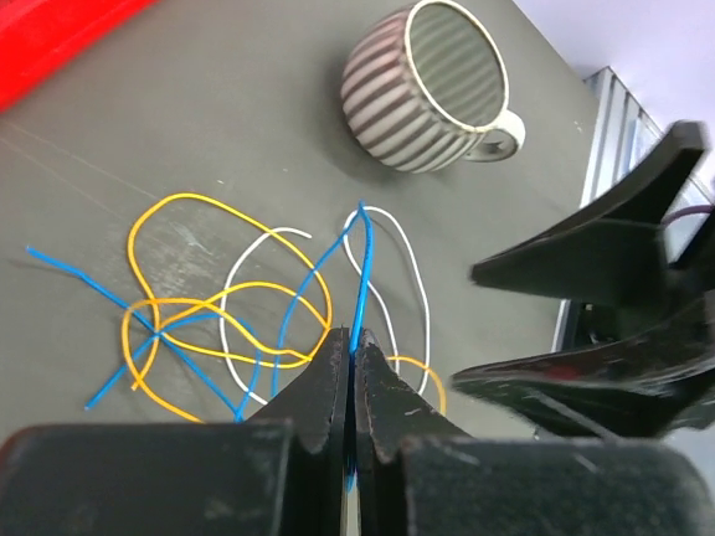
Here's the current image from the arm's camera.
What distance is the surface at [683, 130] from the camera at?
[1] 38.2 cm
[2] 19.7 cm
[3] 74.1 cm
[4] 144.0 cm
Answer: 2
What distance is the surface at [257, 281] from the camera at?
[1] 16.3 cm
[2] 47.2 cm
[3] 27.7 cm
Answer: 3
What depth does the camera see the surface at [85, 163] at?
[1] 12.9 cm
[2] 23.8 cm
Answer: 2
